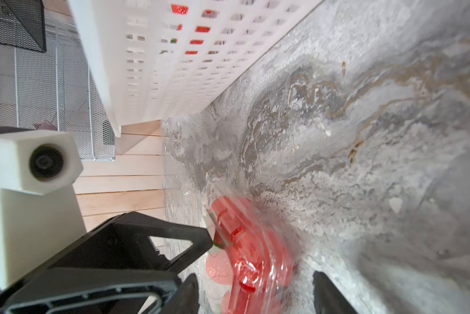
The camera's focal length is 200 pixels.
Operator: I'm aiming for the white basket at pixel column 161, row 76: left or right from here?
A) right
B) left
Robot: B
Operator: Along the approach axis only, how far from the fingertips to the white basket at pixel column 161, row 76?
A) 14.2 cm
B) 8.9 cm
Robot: B
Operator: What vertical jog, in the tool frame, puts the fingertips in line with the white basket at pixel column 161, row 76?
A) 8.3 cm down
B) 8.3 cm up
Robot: B
